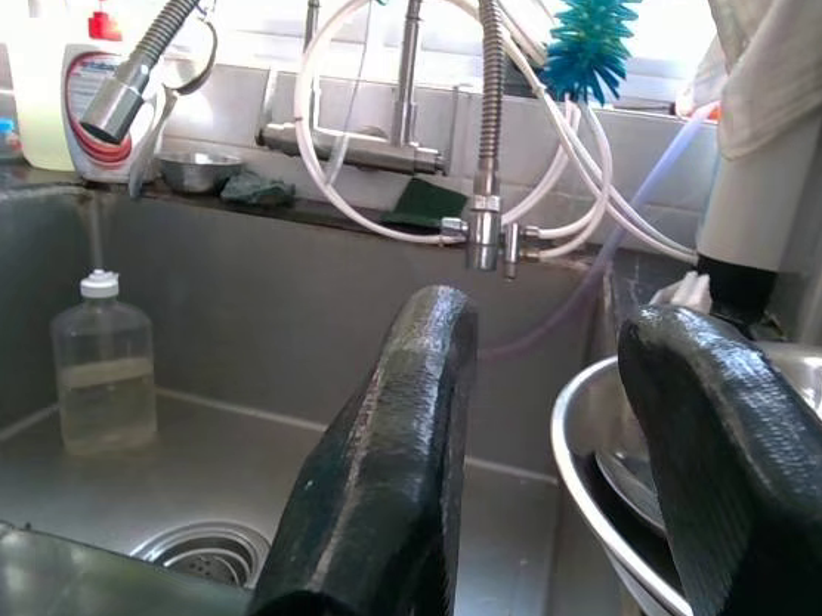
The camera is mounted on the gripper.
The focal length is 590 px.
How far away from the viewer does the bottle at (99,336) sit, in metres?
0.526 m

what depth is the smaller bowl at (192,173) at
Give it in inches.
22.9 in

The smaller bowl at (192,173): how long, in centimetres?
7.4 cm

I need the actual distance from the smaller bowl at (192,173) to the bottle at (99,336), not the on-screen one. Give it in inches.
7.0 in

